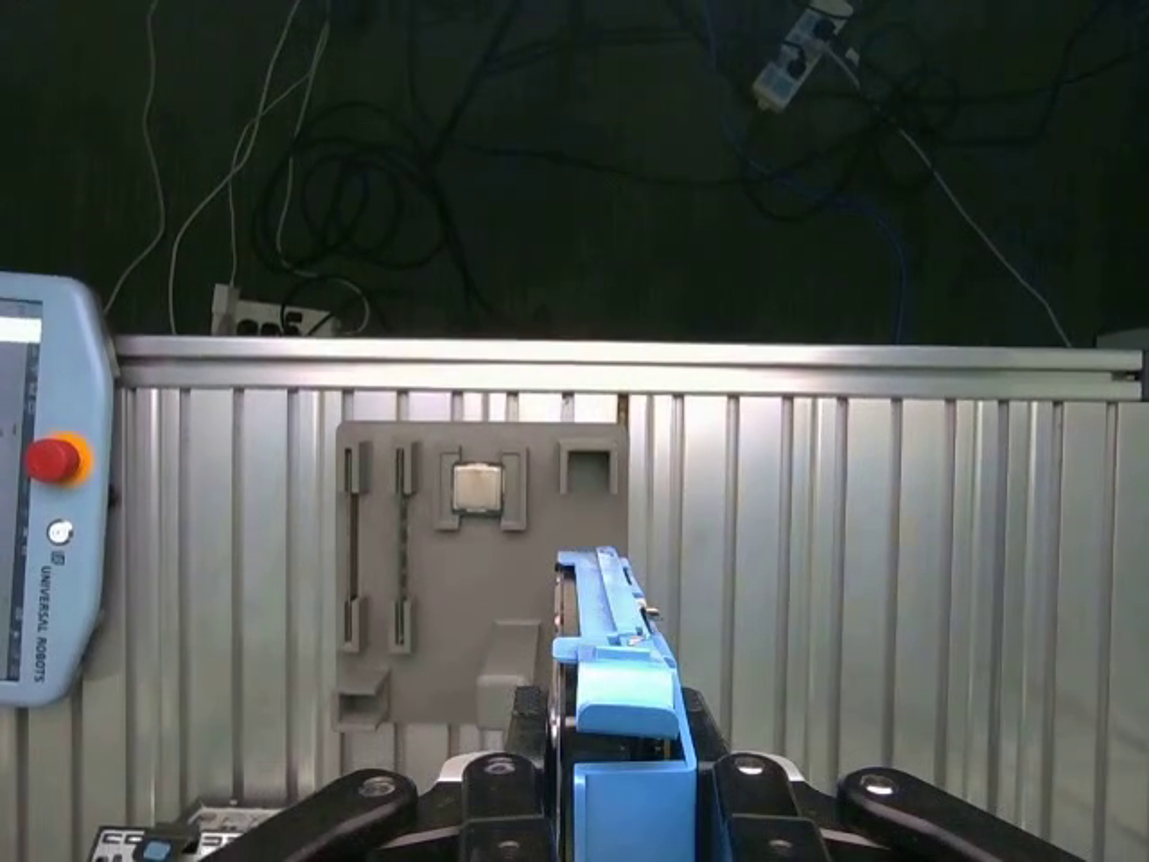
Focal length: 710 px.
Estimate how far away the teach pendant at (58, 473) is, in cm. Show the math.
Real size ≈ 28.7 cm
Edge pixels: (58, 277), (58, 697)
Size in the image = 697 - 277 = 420 px
Depth = focal length · real size / size in the image = 710 · 28.7 / 420 = 48.5 cm
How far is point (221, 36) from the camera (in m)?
1.332
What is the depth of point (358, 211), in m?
1.334
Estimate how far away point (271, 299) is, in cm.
134.2
